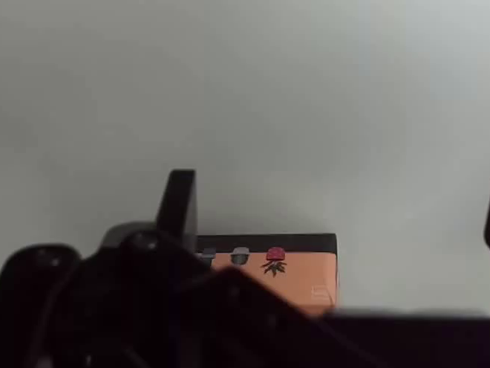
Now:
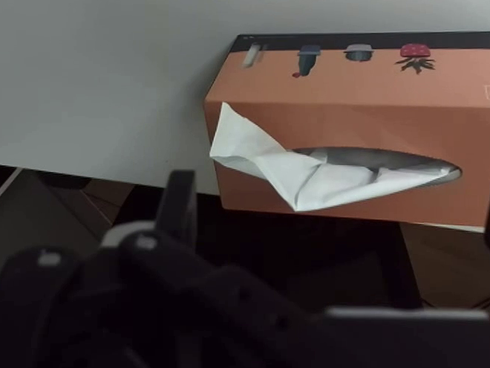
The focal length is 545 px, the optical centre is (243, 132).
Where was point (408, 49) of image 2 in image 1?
[272, 252]
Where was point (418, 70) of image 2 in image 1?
[274, 273]
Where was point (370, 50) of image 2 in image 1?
[248, 254]
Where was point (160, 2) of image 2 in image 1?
[105, 217]
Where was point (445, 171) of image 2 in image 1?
hidden
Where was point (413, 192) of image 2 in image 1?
hidden
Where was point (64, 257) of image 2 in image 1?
on the gripper
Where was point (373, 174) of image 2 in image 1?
hidden
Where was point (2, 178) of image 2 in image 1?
out of view
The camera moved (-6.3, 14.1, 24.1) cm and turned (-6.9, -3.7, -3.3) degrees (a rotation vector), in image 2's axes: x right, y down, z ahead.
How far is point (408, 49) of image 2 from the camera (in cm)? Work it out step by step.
Same point in image 1: (272, 252)
Lens distortion: small
With the camera's turn undone = (272, 252) rotated by (6.9, 3.7, 3.3) degrees = (302, 188)
Shift in y = 188 - 49 = 139 px
Pixels from centre = 188 - 132 = 56 px
Depth = (focal length * move down - pixels from centre * move ahead) / shift = (545 * 14.1 - 56 * 24.1) / 139 = (7684.5 - 1349.6) / 139 = 6334.9 / 139 = 45.6 cm
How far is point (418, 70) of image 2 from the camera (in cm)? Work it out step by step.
Same point in image 1: (274, 273)
Lens distortion: small
With the camera's turn undone = (274, 273) rotated by (6.9, 3.7, 3.3) degrees = (302, 208)
Shift in y = 208 - 70 = 138 px
Pixels from centre = 208 - 132 = 76 px
Depth = (focal length * move down - pixels from centre * move ahead) / shift = (545 * 14.1 - 76 * 24.1) / 138 = (7684.5 - 1831.6) / 138 = 5852.9 / 138 = 42.4 cm
